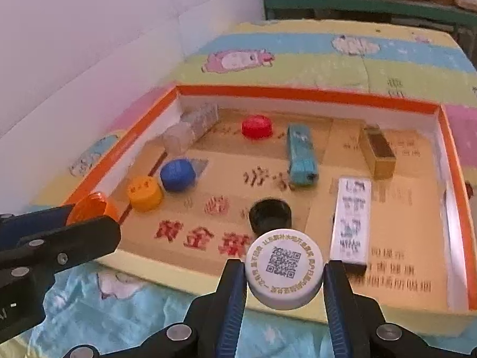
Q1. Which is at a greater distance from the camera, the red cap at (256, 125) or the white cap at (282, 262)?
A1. red cap

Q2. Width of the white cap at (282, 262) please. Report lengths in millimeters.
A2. 28

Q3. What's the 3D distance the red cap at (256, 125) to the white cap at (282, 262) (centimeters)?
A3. 22.2

